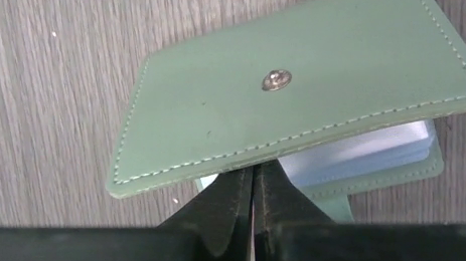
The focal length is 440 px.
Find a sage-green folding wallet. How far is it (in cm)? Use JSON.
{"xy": [364, 48], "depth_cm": 12.7}
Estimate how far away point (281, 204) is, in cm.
9.4
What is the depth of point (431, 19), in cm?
12.9
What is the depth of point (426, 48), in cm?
11.9
